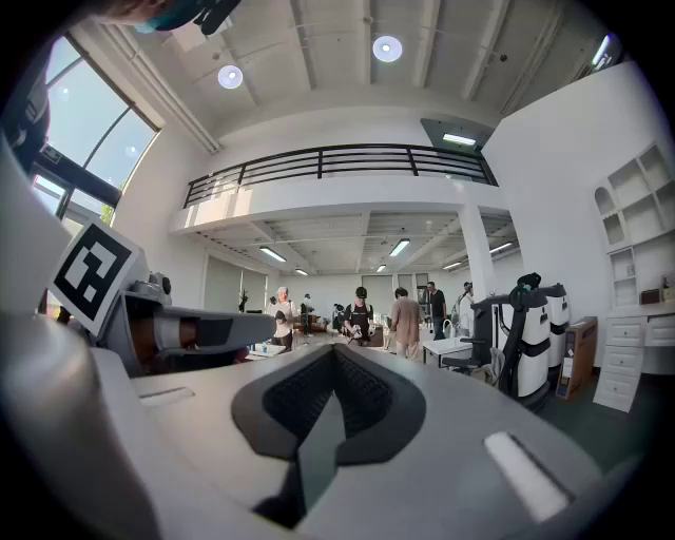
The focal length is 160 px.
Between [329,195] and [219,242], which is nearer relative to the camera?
[329,195]

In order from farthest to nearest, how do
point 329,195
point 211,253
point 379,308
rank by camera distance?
point 379,308 > point 211,253 > point 329,195

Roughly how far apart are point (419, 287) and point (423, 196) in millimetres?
4261

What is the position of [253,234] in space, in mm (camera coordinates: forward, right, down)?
(3416, -1942, -768)

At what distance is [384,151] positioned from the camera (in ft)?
7.800

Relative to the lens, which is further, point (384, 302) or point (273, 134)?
point (384, 302)

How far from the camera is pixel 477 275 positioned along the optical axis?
1.737 metres

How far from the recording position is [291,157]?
8.104ft

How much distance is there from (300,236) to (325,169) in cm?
169.8

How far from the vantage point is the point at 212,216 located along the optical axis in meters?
2.181

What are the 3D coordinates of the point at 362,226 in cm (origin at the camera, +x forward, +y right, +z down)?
(281.6, 44.4, -75.2)

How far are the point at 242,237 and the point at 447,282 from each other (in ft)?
22.298

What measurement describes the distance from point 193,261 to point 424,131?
6.041 metres

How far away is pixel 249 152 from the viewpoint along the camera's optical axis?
275.8 cm

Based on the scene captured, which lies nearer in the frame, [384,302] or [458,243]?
[458,243]

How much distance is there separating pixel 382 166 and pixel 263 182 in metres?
2.019

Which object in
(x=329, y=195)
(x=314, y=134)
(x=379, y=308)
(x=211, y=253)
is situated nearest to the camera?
(x=329, y=195)

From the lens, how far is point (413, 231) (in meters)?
3.365

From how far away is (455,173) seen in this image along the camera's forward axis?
216.7cm

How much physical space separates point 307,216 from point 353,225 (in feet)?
3.016

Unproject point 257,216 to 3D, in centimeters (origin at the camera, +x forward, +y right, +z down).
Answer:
(215.8, -117.5, -75.4)

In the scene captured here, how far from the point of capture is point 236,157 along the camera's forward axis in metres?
2.780

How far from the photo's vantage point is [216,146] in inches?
109.18
